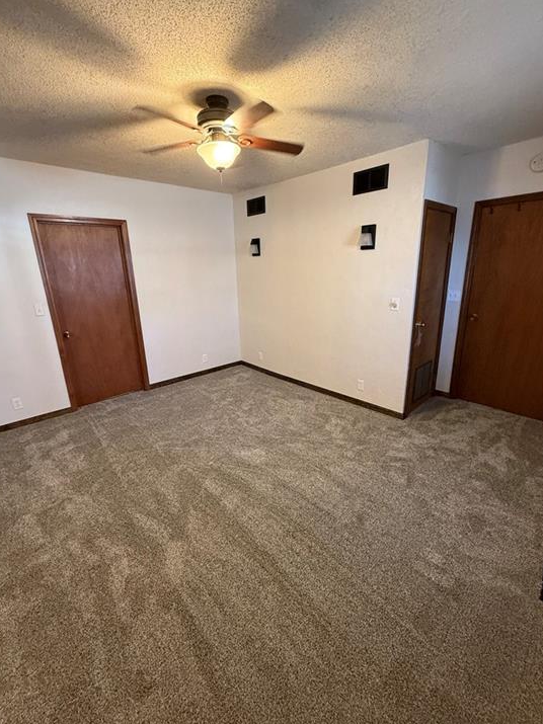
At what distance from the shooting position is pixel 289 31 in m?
1.32

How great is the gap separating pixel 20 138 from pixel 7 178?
0.70 metres

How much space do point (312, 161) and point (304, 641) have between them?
3.55m

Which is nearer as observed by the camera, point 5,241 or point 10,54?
point 10,54

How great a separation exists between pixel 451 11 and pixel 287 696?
2784mm

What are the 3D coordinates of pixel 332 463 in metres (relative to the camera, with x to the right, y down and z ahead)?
(0.50, 0.82, 2.54)

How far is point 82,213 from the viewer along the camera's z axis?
126 inches

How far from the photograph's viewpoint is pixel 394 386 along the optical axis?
319 cm

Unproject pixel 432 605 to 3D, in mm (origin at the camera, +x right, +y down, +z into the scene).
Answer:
(762, 1152, 1512)

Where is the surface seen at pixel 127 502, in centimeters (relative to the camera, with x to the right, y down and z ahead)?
(-102, 98, 217)

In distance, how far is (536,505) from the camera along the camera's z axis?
209 centimetres

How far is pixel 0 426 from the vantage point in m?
3.07

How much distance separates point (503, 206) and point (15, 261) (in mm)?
4716

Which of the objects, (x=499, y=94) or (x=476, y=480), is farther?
(x=476, y=480)

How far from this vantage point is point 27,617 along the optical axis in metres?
1.47

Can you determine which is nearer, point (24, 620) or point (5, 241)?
point (24, 620)

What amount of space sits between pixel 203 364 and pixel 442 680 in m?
3.95

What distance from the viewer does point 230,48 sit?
140 centimetres

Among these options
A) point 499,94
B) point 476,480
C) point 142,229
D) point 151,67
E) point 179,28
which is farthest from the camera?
point 142,229

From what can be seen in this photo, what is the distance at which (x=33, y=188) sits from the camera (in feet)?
9.47

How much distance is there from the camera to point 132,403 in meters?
3.69

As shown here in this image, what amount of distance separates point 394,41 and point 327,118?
786mm

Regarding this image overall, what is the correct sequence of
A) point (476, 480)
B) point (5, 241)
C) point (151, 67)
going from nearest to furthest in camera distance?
point (151, 67), point (476, 480), point (5, 241)
